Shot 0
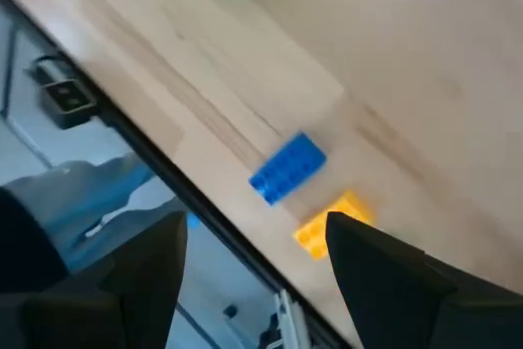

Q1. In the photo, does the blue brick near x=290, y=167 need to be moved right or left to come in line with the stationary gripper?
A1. left

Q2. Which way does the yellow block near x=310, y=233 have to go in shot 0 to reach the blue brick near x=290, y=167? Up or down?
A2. up

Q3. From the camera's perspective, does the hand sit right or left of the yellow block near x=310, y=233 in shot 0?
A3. left

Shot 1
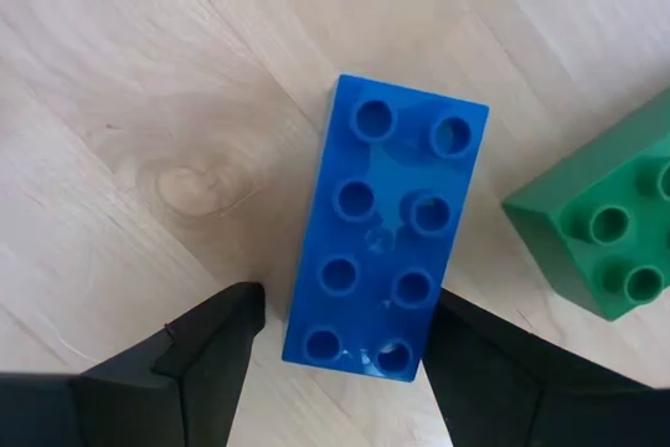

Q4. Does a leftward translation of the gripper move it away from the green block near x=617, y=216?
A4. yes

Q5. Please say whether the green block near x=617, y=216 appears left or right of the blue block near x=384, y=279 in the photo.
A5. right

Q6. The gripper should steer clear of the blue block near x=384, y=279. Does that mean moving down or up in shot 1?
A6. down

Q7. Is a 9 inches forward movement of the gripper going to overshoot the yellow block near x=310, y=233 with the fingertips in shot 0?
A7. yes

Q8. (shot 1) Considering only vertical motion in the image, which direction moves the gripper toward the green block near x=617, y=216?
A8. up

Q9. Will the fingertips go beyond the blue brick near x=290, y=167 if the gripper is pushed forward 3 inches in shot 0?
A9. no

